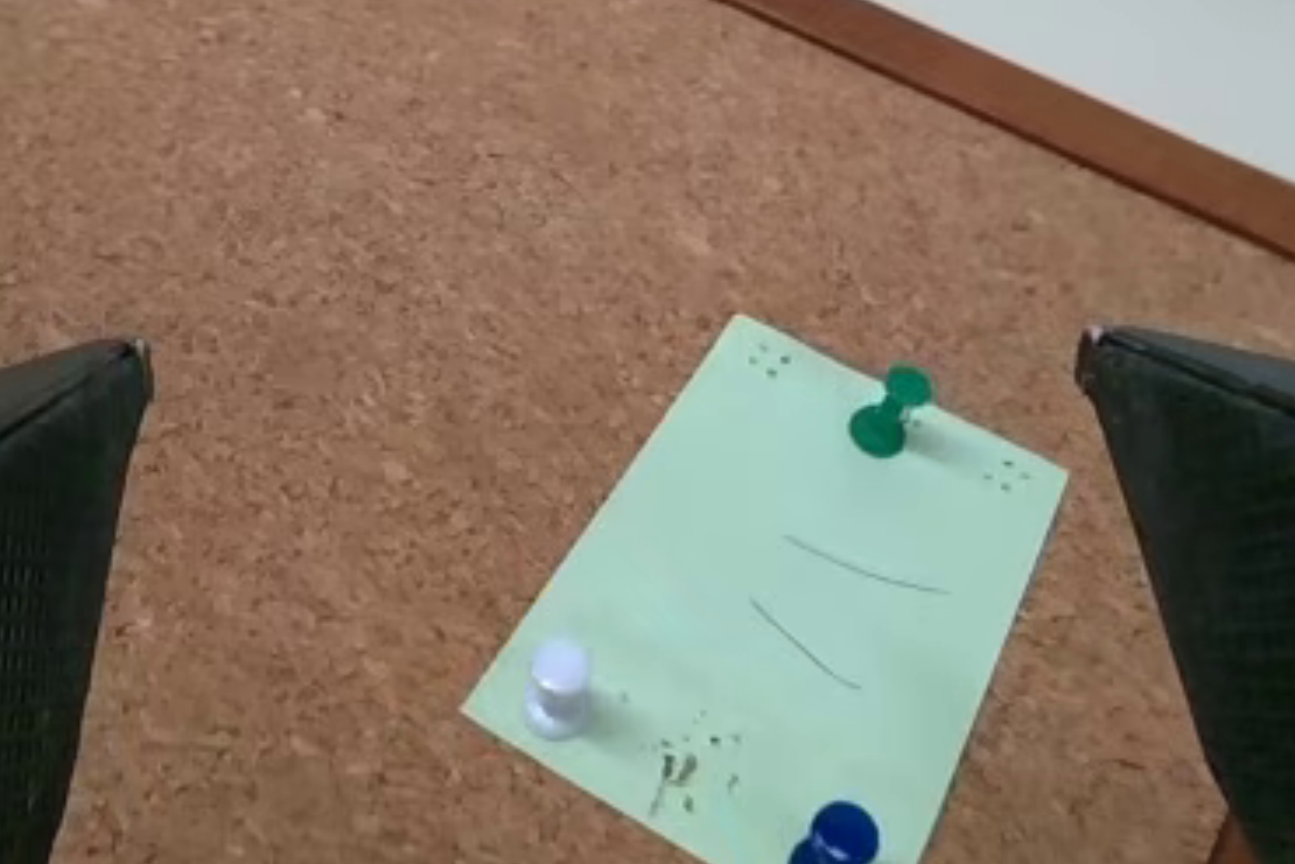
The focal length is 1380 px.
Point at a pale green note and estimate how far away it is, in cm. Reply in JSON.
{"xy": [789, 603], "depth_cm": 17.0}
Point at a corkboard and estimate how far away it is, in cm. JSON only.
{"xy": [71, 43], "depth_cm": 24.3}
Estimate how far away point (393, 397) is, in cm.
18.9
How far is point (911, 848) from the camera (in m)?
0.15
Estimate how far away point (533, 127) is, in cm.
23.4
